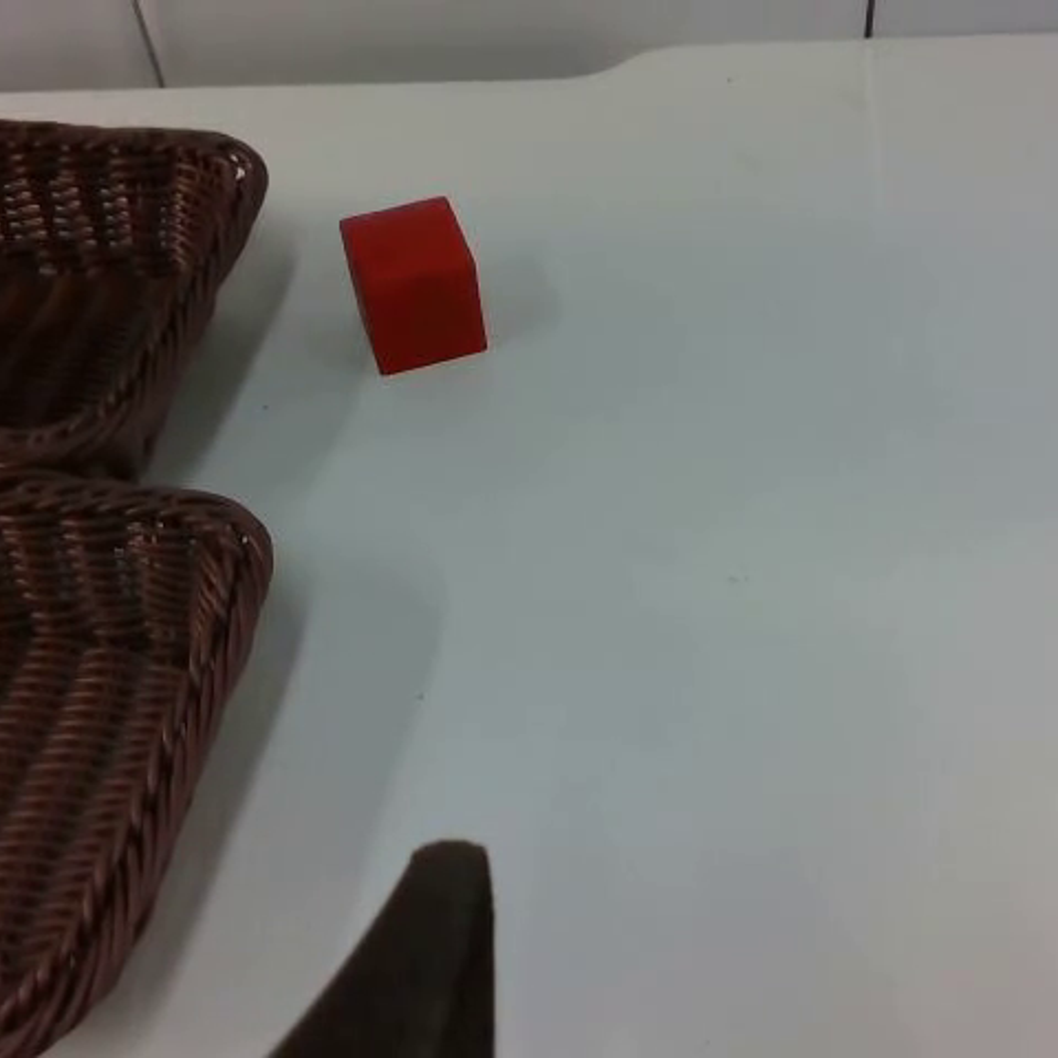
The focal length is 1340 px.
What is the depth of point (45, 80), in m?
0.786
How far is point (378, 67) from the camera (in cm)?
76.5
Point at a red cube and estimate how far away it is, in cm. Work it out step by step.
Pixel: (413, 285)
Edges: (397, 205), (436, 363)
Size in pixels = sqrt((436 - 397)^2 + (363 - 205)^2) = 163 px
True size ≈ 6.9 cm
Depth = focal length * true size / size in pixels = 1340 * 6.9 / 163 = 56.7 cm
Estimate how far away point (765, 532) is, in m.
0.507
